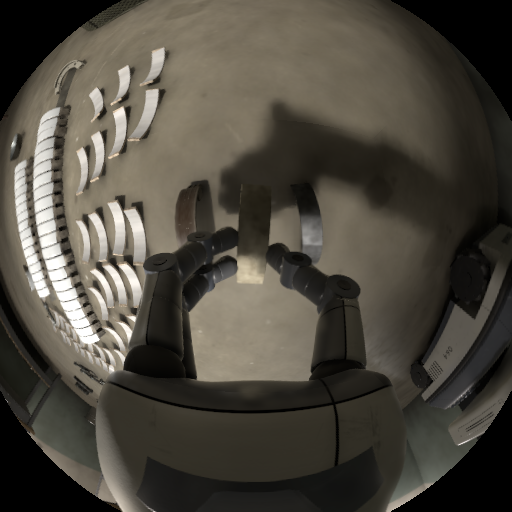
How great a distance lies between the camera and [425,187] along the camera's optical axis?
0.598 ft

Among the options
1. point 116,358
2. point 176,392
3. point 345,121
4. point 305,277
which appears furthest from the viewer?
point 116,358

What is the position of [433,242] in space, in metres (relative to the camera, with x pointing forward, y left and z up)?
(0.216, -0.352, 0.027)

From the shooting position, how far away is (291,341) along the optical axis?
0.905ft

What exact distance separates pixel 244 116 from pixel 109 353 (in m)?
0.613

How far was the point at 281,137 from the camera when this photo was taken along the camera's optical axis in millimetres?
171

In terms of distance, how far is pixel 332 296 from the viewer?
78mm

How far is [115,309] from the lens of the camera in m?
0.256

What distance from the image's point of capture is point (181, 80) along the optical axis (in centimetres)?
13.4

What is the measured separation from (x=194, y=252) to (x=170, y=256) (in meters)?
0.014

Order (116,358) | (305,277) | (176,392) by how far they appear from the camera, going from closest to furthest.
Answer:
(176,392) → (305,277) → (116,358)

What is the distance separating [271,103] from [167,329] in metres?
0.240

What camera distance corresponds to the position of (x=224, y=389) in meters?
0.030

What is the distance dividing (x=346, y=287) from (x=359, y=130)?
223 millimetres

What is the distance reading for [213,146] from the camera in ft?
0.571

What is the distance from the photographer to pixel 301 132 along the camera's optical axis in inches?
6.63

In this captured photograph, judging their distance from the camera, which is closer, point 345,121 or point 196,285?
point 196,285

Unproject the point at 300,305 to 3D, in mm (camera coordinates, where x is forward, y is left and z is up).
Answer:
(249, -67, -74)

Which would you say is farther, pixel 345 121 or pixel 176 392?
pixel 345 121

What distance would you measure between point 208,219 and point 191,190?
4.7cm

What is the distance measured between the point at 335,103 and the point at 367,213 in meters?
0.160

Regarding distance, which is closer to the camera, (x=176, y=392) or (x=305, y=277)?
(x=176, y=392)

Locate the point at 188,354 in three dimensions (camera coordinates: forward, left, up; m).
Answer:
(0.061, 0.028, -0.041)
